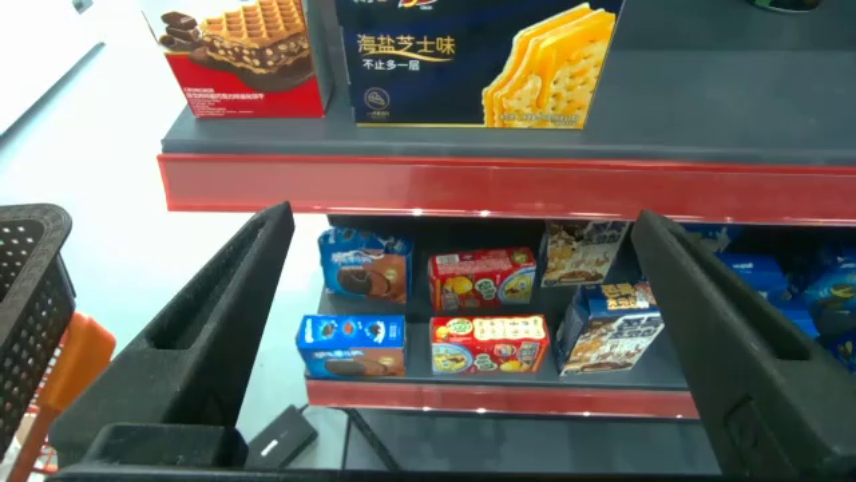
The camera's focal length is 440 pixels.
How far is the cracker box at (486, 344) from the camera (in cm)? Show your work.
True span ≈ 14.3 cm
Opposite edges: (432, 346), (549, 343)
Span in pixels = √((549 - 432)² + (346 - 343)²) = 117 px
Distance = focal length · true span / span in pixels = 440 · 14.3 / 117 = 53.8 cm
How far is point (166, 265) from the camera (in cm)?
127.2
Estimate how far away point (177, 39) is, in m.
0.262
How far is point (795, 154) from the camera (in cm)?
28.6
